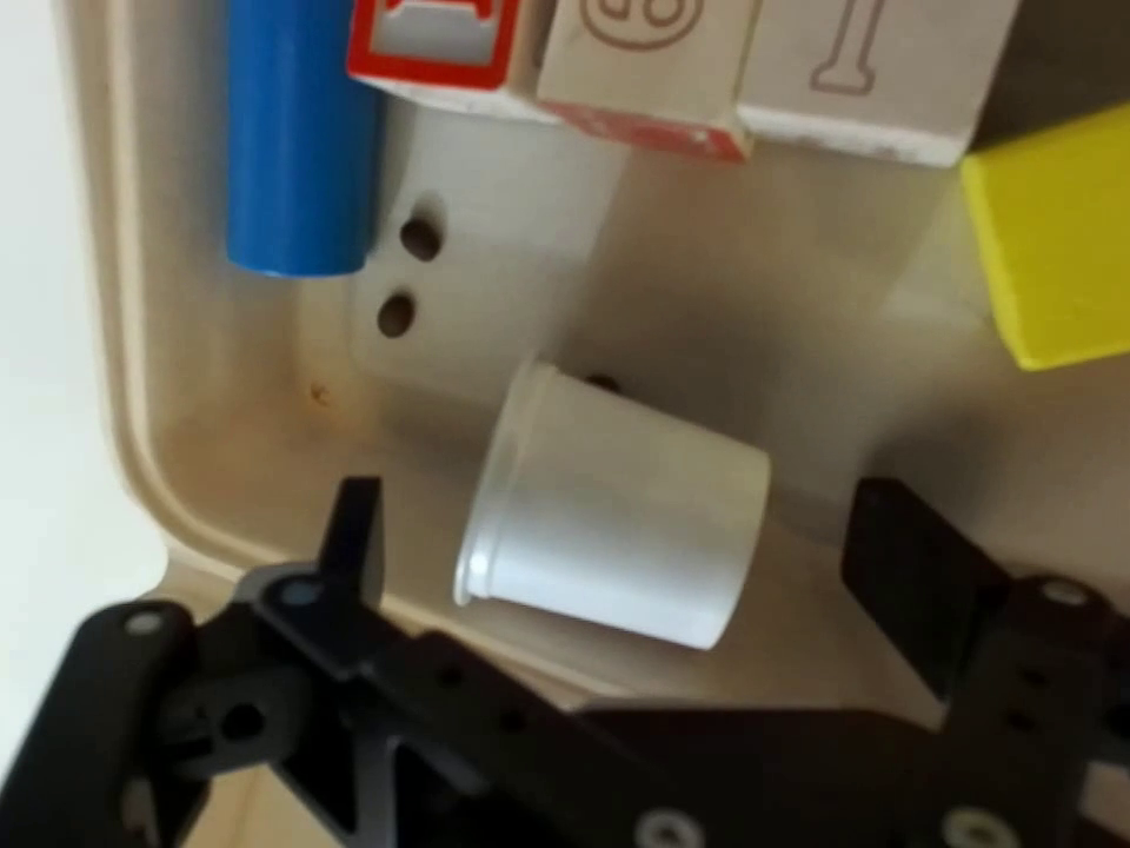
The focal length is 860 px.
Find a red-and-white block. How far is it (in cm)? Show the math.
Pixel: (439, 51)
Endpoints: (347, 61), (539, 61)
Size in pixels = 539 - 347 = 192 px
Real size ≈ 3.3 cm
Distance from the camera = focal length * real size / size in pixels = 860 * 3.3 / 192 = 14.8 cm
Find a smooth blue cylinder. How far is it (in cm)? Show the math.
Pixel: (304, 113)
Endpoints: (229, 137), (380, 138)
Size in pixels = sqrt((380 - 229)^2 + (138 - 137)^2) = 151 px
Real size ≈ 3.0 cm
Distance from the camera = focal length * real size / size in pixels = 860 * 3.0 / 151 = 17.1 cm
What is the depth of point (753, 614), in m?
0.166
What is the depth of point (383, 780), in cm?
9.8
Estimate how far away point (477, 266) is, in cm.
18.2
